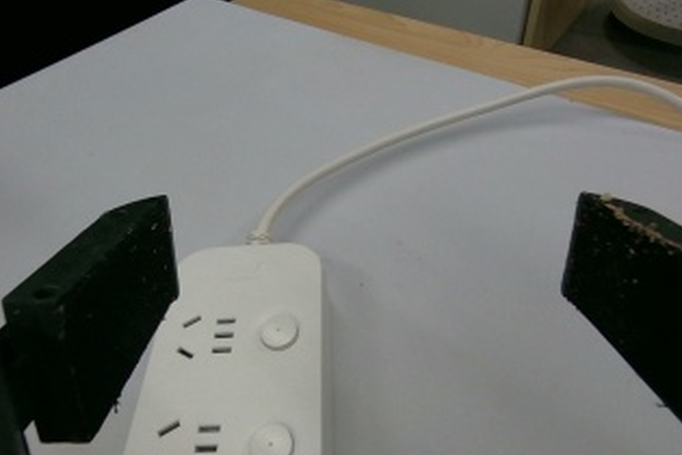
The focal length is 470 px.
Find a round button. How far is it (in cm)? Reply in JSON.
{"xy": [271, 440], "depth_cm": 14.9}
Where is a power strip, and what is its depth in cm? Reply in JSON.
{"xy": [234, 406], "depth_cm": 15.9}
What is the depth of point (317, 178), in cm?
26.2
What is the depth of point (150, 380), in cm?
16.9
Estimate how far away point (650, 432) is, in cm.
16.9
